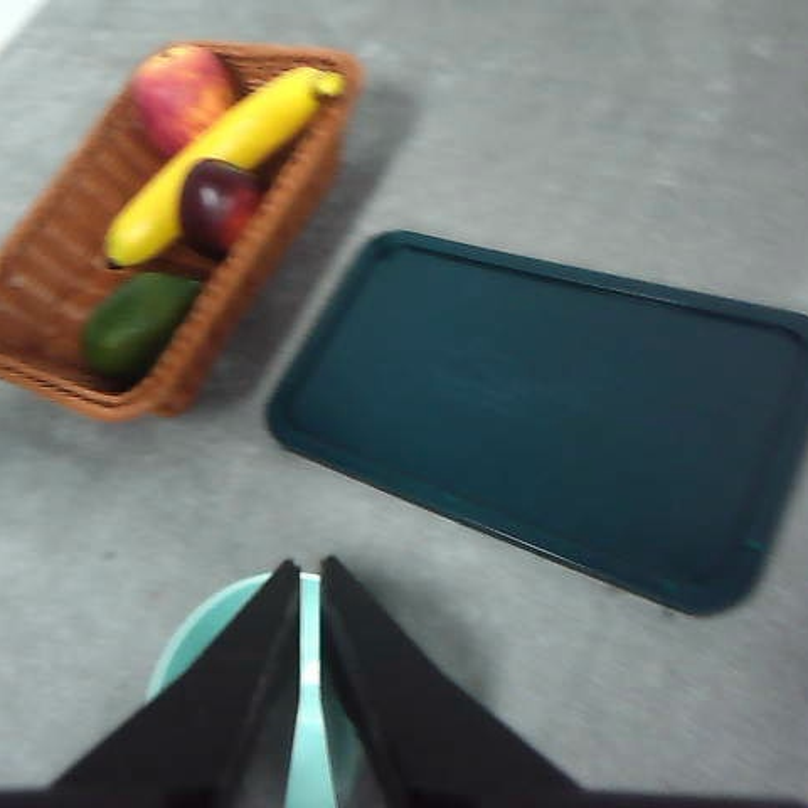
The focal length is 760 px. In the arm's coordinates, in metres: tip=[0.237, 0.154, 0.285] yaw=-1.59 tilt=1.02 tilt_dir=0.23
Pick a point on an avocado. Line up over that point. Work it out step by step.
Avocado: pixel (137, 324)
Going straight down, the gripper lands at: (528, 795)
Offset right in the image: about -0.180 m
Offset up in the image: about 0.251 m
Image right, in the arm's axes = (cos(yaw), sin(yaw)) = (cos(-1.59), sin(-1.59)) = (-0.019, -1.000)
Image up, in the arm's axes = (-sin(yaw), cos(yaw)) = (1.000, -0.019)
Move = offset right * image right + offset up * image up = -0.180 * (-0.019, -1.000) + 0.251 * (1.000, -0.019) = (0.254, 0.175) m
Target = tip + move = (0.237, 0.154) + (0.254, 0.175) = (0.491, 0.329) m
Distance to move = sqrt(0.254^2 + 0.175^2) = 0.308 m
Already lined up (within 0.02 m)? 0.308 >= 0.02, so no
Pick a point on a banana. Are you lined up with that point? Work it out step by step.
Banana: pixel (212, 148)
Going straight down, the gripper lands at: (528, 795)
Offset right in the image: about -0.132 m
Offset up in the image: about 0.377 m
Image right, in the arm's axes = (cos(yaw), sin(yaw)) = (cos(-1.59), sin(-1.59)) = (-0.019, -1.000)
Image up, in the arm's axes = (-sin(yaw), cos(yaw)) = (1.000, -0.019)
Move = offset right * image right + offset up * image up = -0.132 * (-0.019, -1.000) + 0.377 * (1.000, -0.019) = (0.380, 0.125) m
Target = tip + move = (0.237, 0.154) + (0.380, 0.125) = (0.617, 0.279) m
Distance to move = sqrt(0.380^2 + 0.125^2) = 0.400 m
Lined up (within 0.02 m)? 0.400 >= 0.02, so no
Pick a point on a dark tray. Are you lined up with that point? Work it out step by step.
Dark tray: pixel (563, 409)
Going straight down, the gripper lands at: (528, 795)
Offset right in the image: about 0.048 m
Offset up in the image: about 0.178 m
Image right, in the arm's axes = (cos(yaw), sin(yaw)) = (cos(-1.59), sin(-1.59)) = (-0.019, -1.000)
Image up, in the arm's axes = (-sin(yaw), cos(yaw)) = (1.000, -0.019)
Move = offset right * image right + offset up * image up = 0.048 * (-0.019, -1.000) + 0.178 * (1.000, -0.019) = (0.177, -0.051) m
Target = tip + move = (0.237, 0.154) + (0.177, -0.051) = (0.414, 0.103) m
Distance to move = sqrt(0.177^2 + (-0.051)^2) = 0.184 m
Lined up (within 0.02 m)? 0.184 >= 0.02, so no
